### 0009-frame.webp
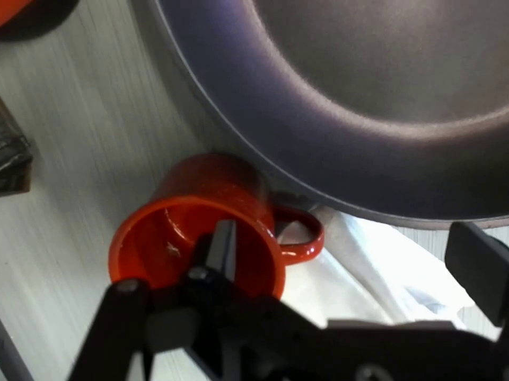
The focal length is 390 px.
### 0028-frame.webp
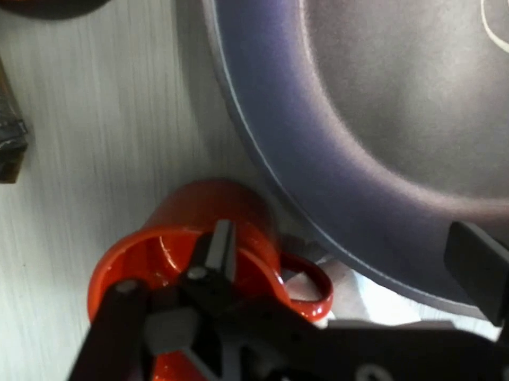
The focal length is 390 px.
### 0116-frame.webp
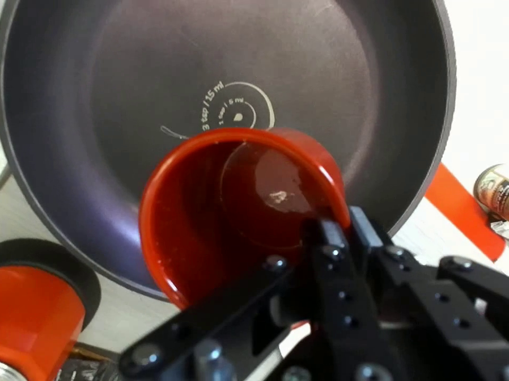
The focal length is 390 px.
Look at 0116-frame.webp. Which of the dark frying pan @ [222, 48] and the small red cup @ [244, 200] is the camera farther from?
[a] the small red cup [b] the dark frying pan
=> b
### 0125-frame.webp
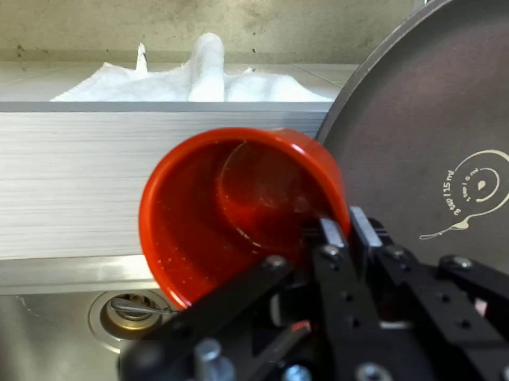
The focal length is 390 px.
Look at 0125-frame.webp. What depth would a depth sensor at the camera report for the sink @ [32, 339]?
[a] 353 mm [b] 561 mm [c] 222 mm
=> b
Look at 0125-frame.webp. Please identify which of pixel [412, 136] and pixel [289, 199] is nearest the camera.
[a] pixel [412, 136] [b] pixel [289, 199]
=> b
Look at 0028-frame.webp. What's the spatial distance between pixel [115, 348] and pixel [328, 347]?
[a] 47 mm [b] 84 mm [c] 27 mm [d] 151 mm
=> a
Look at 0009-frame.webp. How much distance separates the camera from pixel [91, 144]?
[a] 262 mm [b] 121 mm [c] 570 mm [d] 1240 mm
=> a
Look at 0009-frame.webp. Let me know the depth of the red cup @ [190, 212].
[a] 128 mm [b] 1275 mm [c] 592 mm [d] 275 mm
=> d
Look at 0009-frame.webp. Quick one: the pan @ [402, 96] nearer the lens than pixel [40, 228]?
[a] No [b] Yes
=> b
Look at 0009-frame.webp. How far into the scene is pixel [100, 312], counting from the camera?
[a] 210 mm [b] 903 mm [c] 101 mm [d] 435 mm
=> c
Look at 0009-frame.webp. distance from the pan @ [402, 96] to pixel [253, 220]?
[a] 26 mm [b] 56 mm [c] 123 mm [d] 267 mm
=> c
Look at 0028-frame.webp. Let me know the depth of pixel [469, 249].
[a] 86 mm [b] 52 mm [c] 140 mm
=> c
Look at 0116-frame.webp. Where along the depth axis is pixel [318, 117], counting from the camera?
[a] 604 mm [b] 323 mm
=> b
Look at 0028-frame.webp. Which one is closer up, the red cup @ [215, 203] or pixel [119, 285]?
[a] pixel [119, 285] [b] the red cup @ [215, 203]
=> a
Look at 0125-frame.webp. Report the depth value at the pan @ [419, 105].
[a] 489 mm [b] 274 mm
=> b
